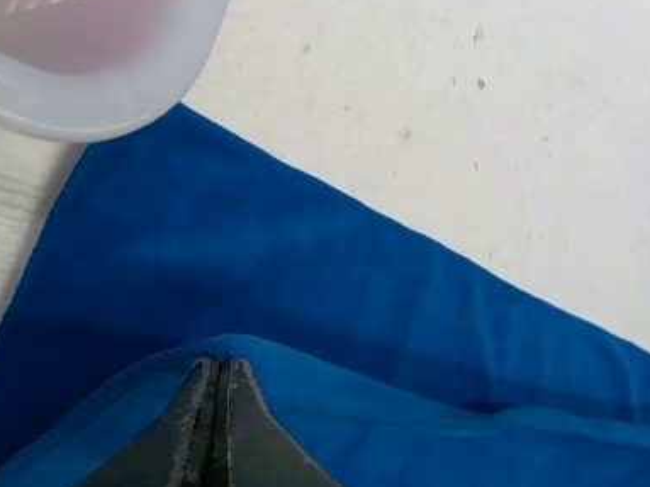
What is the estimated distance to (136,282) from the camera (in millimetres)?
249

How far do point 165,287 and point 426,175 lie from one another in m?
0.165

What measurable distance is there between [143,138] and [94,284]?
59 mm

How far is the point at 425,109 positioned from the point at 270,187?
0.368ft

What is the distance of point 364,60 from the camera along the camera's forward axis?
1.078 ft

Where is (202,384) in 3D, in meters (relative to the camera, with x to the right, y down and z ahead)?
(-0.023, 0.027, 0.123)

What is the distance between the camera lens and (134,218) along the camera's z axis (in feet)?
0.817

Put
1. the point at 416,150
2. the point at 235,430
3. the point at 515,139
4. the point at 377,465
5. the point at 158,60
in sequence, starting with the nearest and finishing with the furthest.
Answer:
the point at 235,430 < the point at 158,60 < the point at 377,465 < the point at 416,150 < the point at 515,139

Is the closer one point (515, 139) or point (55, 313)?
point (55, 313)

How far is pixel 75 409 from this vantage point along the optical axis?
0.234 m

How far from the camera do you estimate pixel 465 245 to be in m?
0.383

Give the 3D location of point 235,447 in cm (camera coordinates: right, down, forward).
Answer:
(-1.3, 2.9, 9.2)

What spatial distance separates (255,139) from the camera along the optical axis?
28.8cm

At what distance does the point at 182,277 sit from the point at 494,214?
0.210m

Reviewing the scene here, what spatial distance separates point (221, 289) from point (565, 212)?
0.270m

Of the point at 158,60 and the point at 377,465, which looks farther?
the point at 377,465

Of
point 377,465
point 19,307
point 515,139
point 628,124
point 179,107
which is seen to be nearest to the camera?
point 19,307

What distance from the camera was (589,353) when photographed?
46.9 cm

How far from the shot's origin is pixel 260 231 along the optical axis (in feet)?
0.943

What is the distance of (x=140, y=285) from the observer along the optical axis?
0.250m

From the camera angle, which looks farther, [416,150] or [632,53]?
[632,53]

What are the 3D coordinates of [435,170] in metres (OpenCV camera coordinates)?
(0.058, -0.039, 0.365)

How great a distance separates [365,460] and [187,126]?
183 mm
